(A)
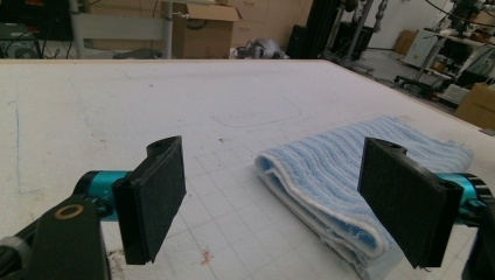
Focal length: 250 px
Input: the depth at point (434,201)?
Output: 2.6 in.
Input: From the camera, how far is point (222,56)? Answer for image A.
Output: 101.0 in.
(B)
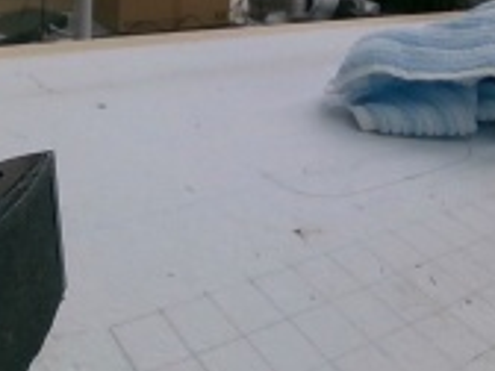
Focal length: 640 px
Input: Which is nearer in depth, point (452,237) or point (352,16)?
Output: Point (452,237).
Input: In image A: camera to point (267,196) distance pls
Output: 8.7 in.
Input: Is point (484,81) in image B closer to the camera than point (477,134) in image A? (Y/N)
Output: Y.
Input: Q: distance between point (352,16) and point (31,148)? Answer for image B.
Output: 93.7 in.
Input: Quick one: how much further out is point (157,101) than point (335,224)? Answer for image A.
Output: 5.6 in.
